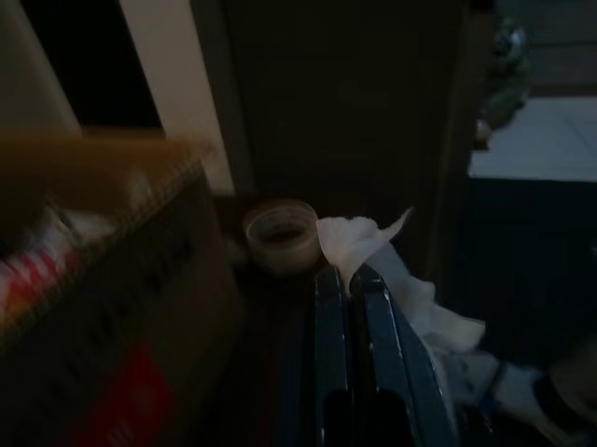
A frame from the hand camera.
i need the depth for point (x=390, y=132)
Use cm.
88cm.
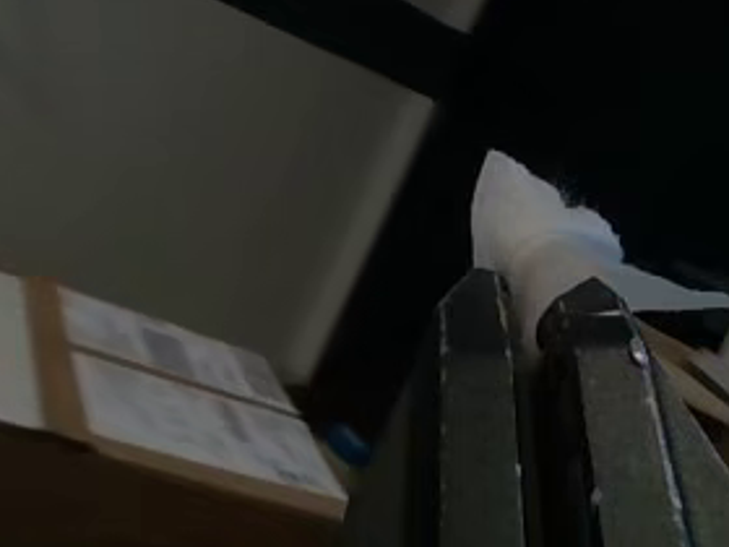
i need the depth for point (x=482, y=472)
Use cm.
8cm.
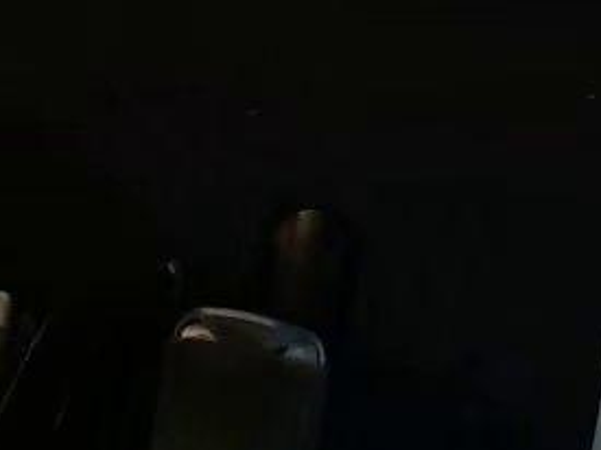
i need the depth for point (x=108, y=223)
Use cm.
69cm.
